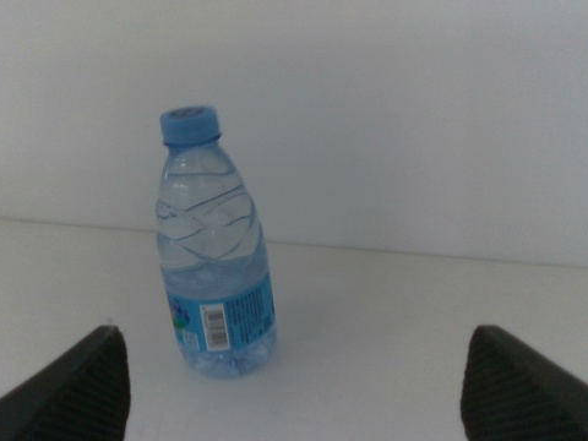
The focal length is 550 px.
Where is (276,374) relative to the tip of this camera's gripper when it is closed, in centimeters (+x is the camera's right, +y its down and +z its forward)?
(-1.2, 6.6, 23.1)

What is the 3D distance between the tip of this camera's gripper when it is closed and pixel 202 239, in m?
0.199

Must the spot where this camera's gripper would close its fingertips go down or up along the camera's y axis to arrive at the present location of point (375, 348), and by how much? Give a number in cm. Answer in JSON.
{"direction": "down", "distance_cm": 5.3}

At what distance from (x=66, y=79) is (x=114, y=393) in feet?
1.577

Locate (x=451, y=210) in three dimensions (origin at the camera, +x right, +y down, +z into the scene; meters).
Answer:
(0.126, -0.008, 0.452)

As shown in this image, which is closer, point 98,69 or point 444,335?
point 444,335

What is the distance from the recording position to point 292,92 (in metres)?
0.452

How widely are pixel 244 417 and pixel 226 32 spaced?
0.296 meters

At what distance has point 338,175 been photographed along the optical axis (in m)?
0.471

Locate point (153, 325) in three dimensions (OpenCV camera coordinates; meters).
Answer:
(-0.104, 0.077, 0.405)

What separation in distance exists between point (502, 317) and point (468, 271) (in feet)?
0.211

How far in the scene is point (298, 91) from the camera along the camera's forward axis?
44.9cm

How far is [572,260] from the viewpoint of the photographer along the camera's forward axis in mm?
439

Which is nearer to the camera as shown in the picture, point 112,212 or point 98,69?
point 98,69

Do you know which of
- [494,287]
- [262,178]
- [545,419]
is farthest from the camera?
[262,178]

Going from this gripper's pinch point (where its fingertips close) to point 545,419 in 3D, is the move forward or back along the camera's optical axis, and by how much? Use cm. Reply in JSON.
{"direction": "back", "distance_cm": 3.0}

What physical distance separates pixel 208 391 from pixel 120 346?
243mm

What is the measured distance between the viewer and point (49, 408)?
0.081 m

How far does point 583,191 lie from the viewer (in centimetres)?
41.3

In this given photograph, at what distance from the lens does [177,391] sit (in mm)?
340

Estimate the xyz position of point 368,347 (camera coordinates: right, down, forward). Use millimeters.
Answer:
(49, 84, 371)

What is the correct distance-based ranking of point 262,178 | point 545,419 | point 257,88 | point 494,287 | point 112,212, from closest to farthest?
point 545,419 → point 494,287 → point 257,88 → point 262,178 → point 112,212

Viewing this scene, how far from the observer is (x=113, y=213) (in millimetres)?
576

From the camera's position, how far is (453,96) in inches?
16.24

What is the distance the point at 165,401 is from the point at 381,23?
0.298 m

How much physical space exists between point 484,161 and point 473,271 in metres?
0.088

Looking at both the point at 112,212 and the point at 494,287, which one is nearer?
the point at 494,287
